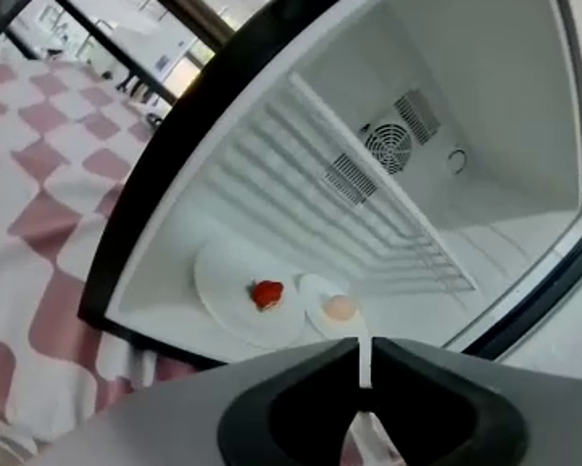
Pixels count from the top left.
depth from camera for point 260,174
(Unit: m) About 0.340 meters
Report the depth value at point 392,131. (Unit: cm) About 31.6 centimeters
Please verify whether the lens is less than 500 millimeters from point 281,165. Yes
